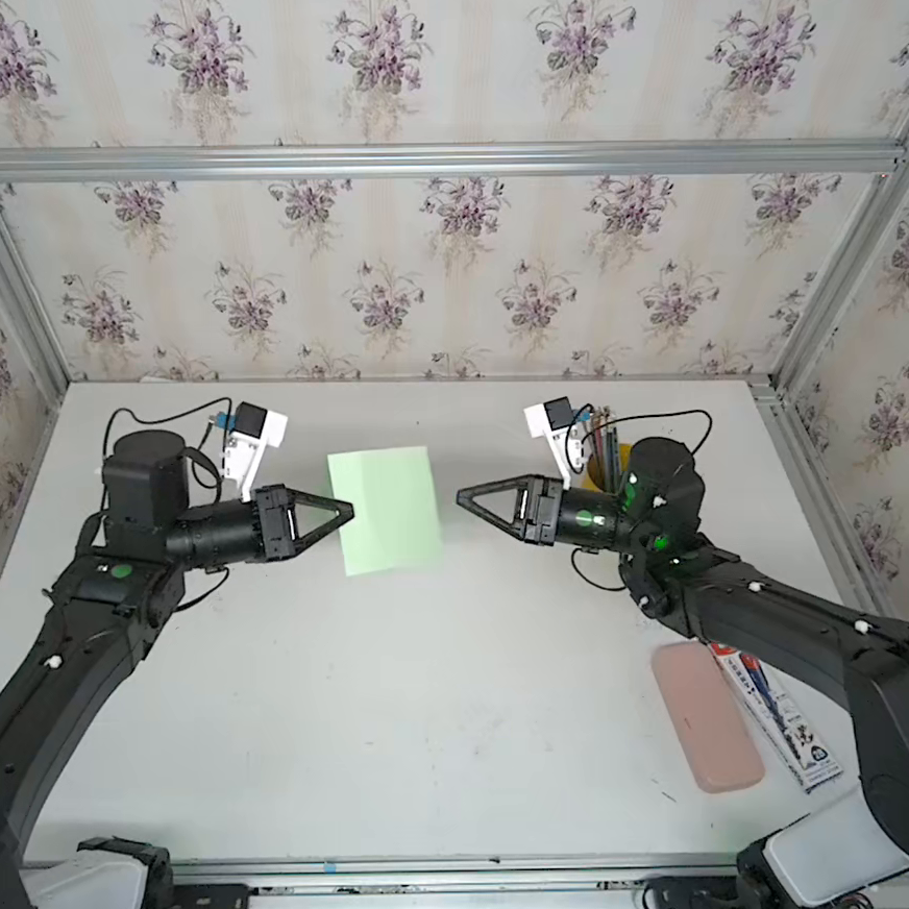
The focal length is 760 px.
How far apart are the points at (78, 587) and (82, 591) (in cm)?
0.6
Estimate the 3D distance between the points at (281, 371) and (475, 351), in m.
0.32
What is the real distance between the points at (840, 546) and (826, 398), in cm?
25.6
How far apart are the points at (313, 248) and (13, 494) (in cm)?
57.5
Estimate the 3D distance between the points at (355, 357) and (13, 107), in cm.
57.2
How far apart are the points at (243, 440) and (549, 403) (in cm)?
30.2
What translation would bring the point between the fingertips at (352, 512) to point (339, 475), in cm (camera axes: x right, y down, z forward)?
-1.4, -3.5, 1.0
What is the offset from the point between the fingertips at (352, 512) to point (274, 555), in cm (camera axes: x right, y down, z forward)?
-6.2, 3.0, -7.9
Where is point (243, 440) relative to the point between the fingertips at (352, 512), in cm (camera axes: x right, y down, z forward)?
-9.7, -6.8, -3.6
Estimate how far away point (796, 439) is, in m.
1.22
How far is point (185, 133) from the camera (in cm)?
96.7
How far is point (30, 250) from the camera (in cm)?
110.5
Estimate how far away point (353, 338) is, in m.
1.21
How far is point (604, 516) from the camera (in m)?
0.72
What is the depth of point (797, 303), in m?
1.17
